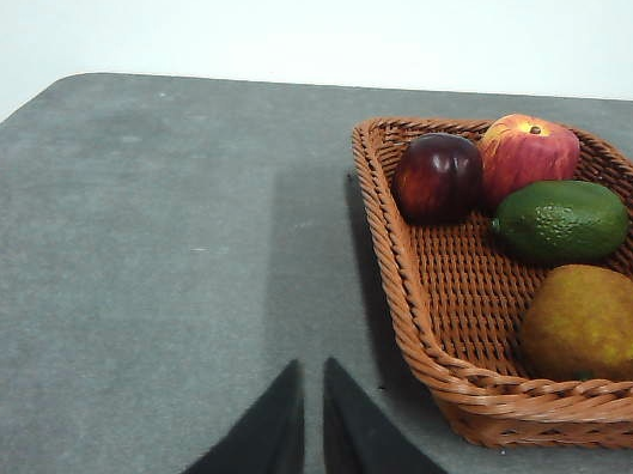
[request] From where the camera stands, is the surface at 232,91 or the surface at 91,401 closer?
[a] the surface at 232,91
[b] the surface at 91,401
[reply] b
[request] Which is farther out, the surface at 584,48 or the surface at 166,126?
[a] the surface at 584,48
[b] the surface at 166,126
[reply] a
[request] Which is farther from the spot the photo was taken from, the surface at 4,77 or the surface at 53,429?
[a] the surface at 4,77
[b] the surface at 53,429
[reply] a
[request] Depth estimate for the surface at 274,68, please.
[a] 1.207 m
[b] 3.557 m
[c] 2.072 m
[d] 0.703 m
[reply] d
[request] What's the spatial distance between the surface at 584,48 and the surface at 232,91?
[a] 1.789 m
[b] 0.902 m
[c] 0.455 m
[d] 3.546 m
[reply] c
